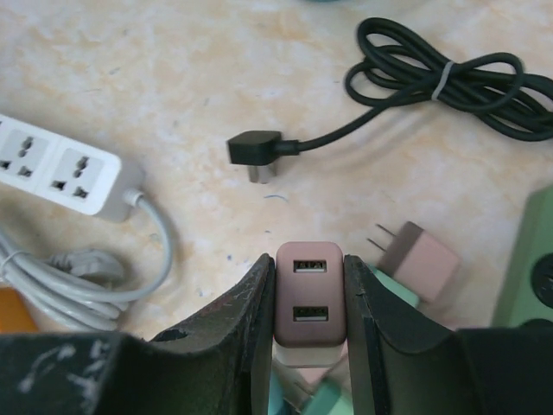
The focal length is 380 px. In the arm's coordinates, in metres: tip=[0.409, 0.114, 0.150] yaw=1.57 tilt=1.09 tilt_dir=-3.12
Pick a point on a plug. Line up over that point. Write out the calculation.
Plug: at (308, 306)
Where the gripper would land: (315, 261)
Offset right in the image ≈ -0.001 m
Offset up in the image ≈ -0.017 m
Image right, in the arm's axes = (cos(yaw), sin(yaw)) = (cos(1.57), sin(1.57)) = (0.001, 1.000)
Image up, in the arm's axes = (-sin(yaw), cos(yaw)) = (-1.000, 0.001)
Move = offset right * image right + offset up * image up = -0.001 * (0.001, 1.000) + (-0.017) * (-1.000, 0.001) = (0.017, -0.001) m
Target = tip + move = (0.409, 0.114) + (0.017, -0.001) = (0.426, 0.113) m
Distance to move = sqrt(0.017^2 + (-0.001)^2) = 0.017 m
Already lined up (within 0.02 m)? 0.017 < 0.02, so yes
